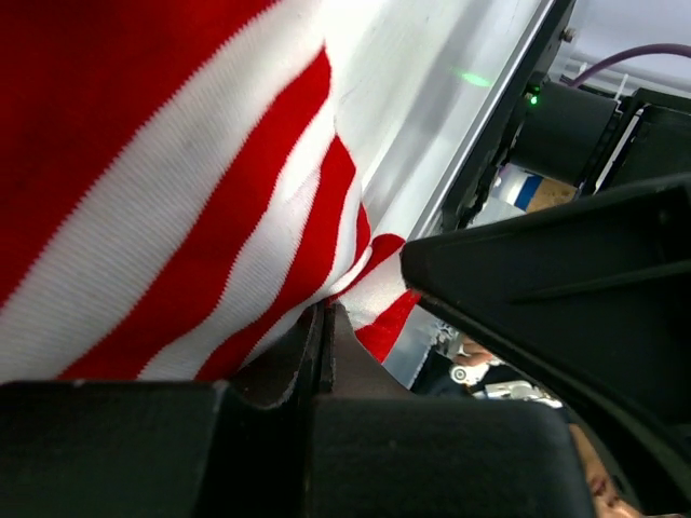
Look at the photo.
Of the striped fabric at (163,162) and the spot at (391,259), which is a longer way from the camera? spot at (391,259)
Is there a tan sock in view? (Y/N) N
